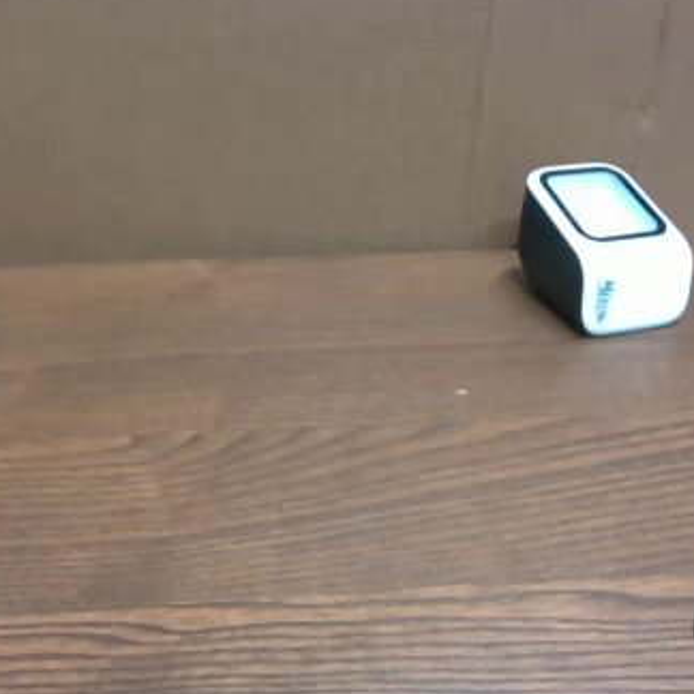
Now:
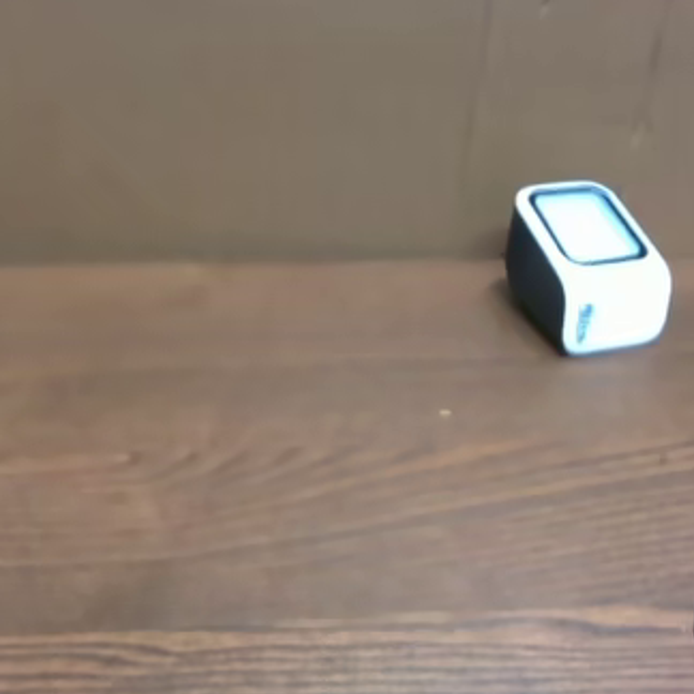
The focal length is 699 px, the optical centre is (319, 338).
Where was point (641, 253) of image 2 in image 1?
[659, 229]
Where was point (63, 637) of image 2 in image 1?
[56, 617]
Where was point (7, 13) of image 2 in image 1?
[8, 9]
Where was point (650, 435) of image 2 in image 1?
[679, 409]
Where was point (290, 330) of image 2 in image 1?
[297, 319]
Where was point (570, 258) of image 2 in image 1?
[587, 234]
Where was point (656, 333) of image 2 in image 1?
[679, 311]
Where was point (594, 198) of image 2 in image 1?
[607, 177]
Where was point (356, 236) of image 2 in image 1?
[364, 230]
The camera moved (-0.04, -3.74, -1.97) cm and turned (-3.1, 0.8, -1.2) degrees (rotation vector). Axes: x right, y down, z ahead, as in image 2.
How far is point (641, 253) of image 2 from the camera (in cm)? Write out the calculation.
Match in image 1: (659, 229)
Lens distortion: small
Without the rotation = (659, 229) rotated by (3.1, -0.8, 1.2) degrees = (653, 198)
Shift in y = 198 - 253 = -55 px
Pixels from centre = 198 - 338 = -140 px
Depth = (focal length * move down - pixels from centre * move ahead) / shift = (699 * (-3.74) - (-140) * (-1.97)) / (-55) = (-2614.26 - 275.8) / (-55) = -2890.06 / (-55) = 52.5 cm
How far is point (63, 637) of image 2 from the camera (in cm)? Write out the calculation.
Match in image 1: (56, 617)
Lens distortion: small
Without the rotation = (56, 617) rotated by (3.1, -0.8, 1.2) degrees = (45, 570)
Shift in y = 570 - 637 = -67 px
Pixels from centre = 570 - 338 = 232 px
Depth = (focal length * move down - pixels from centre * move ahead) / shift = (699 * (-3.74) - 232 * (-1.97)) / (-67) = (-2614.26 - (-457.04)) / (-67) = -2157.22 / (-67) = 32.2 cm
